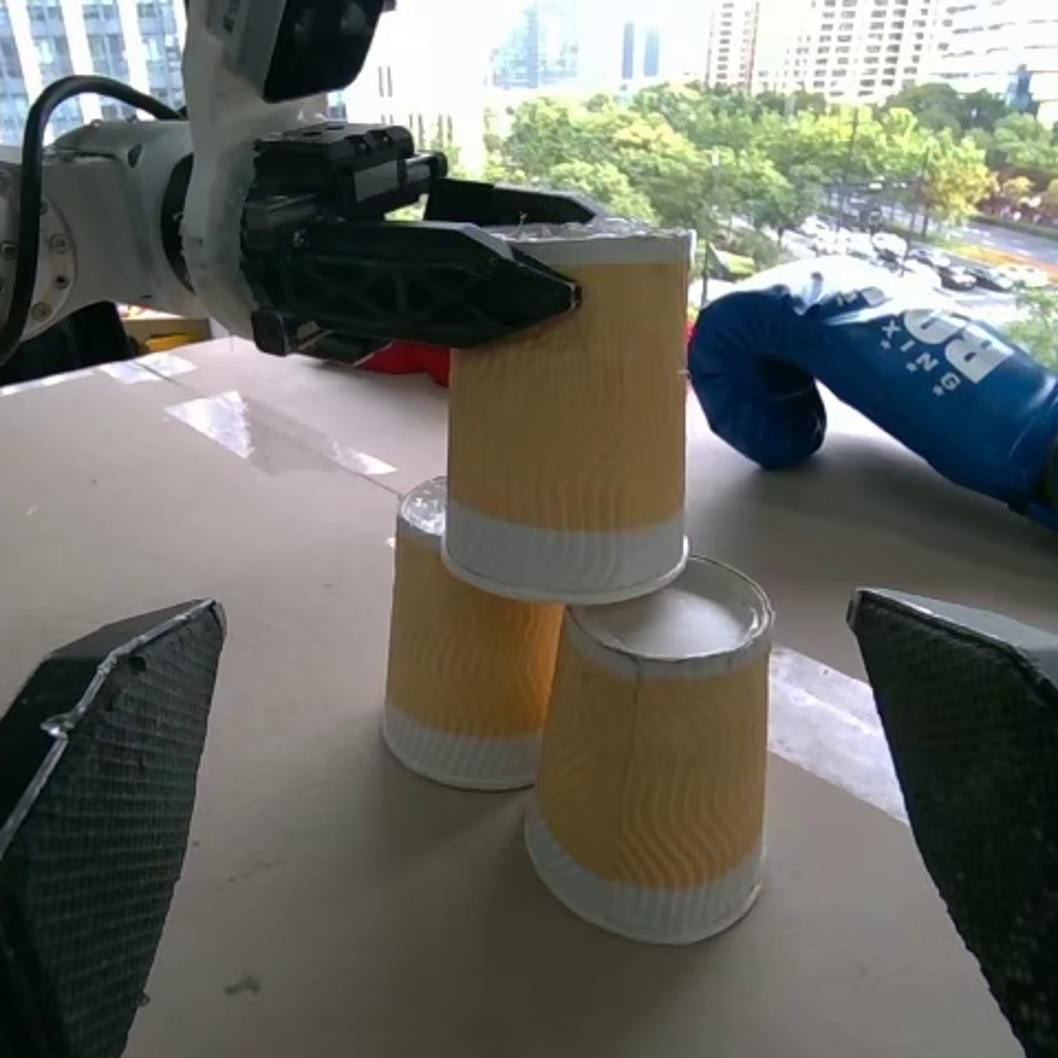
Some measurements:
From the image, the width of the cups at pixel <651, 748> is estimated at 6 centimetres.
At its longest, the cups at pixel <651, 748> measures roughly 9 centimetres.
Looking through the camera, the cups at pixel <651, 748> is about 22 centimetres away.
